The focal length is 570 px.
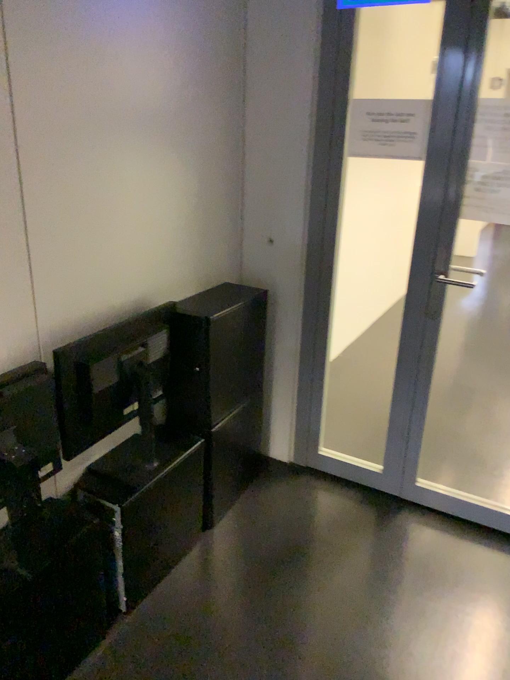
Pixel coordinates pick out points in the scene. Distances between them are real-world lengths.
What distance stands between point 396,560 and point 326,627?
45cm

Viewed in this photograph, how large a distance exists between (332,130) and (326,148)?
0.24 feet

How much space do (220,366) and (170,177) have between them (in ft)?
2.49

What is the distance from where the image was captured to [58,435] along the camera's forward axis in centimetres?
162

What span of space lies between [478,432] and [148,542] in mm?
1983

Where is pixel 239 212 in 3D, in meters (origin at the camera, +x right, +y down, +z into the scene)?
(-0.07, -0.52, 2.47)

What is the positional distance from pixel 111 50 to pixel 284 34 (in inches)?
32.5

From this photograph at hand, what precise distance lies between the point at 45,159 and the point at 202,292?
3.11ft

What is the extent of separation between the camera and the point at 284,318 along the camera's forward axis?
8.32 feet

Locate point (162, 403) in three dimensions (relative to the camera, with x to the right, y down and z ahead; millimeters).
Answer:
(-318, 247, 1959)

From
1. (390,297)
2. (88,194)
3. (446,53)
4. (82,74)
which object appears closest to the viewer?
(82,74)

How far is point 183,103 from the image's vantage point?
77.8 inches

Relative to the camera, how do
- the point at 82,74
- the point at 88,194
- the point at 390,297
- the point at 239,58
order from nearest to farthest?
the point at 82,74 < the point at 88,194 < the point at 239,58 < the point at 390,297

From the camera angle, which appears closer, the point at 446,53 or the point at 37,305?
the point at 37,305

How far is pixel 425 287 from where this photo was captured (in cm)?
219

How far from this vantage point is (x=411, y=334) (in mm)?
2295

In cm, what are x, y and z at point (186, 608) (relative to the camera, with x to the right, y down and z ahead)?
(-23, 94, 194)

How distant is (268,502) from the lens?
2506 millimetres

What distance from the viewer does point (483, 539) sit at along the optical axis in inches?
92.2

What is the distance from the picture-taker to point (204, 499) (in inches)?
86.7

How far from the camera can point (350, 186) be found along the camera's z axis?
12.1 feet

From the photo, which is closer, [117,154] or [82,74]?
[82,74]
